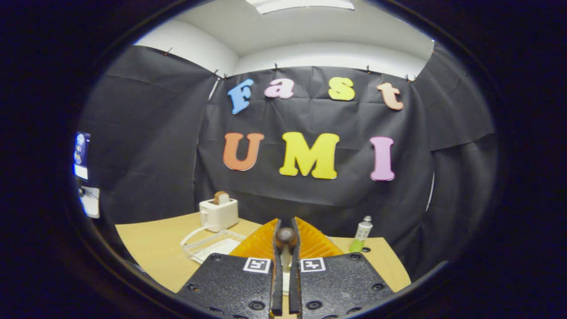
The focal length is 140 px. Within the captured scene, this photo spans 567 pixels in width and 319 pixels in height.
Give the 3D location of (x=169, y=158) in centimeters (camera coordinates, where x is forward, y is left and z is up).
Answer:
(76.2, 84.6, 4.1)

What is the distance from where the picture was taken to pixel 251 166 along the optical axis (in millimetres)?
928

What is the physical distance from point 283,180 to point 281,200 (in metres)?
0.142

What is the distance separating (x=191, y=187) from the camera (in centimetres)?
95.1

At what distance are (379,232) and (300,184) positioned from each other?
2.252 ft

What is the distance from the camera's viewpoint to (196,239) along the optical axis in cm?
43.0

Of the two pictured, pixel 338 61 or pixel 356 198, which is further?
pixel 338 61

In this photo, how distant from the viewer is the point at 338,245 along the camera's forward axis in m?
0.567

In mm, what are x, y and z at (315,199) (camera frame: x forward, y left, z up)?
(821, -168, -245)

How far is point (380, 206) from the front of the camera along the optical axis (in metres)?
0.720

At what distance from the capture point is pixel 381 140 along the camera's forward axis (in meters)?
0.748

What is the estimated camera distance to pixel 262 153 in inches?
36.20

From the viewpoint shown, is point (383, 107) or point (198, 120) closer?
point (383, 107)

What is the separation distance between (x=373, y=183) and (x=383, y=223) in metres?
0.337

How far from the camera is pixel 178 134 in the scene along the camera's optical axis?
2.661 ft

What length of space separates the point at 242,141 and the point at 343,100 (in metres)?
0.766

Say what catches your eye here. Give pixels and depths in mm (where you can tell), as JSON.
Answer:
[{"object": "glossy white boxy toaster", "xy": [219, 213], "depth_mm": 578}, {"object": "spoon", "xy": [286, 237]}]
